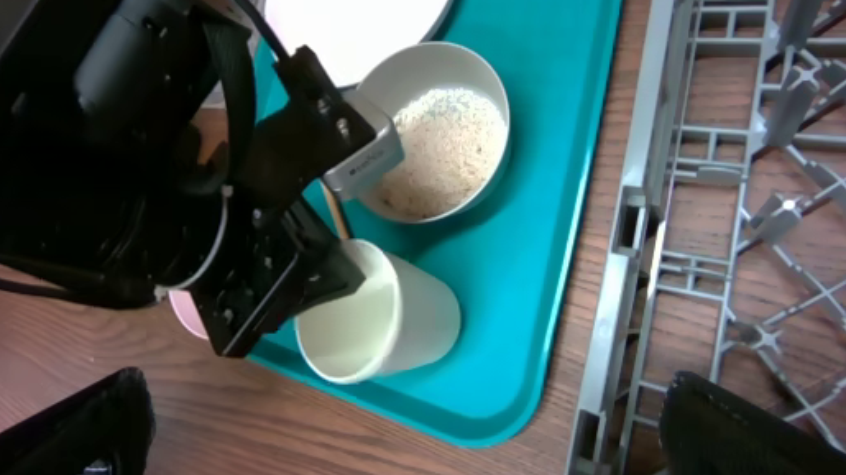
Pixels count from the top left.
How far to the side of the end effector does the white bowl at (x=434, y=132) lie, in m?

Right by 0.019 m

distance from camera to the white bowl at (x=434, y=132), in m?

Approx. 0.374 m

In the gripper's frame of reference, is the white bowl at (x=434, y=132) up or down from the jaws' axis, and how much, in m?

Down by 0.039 m

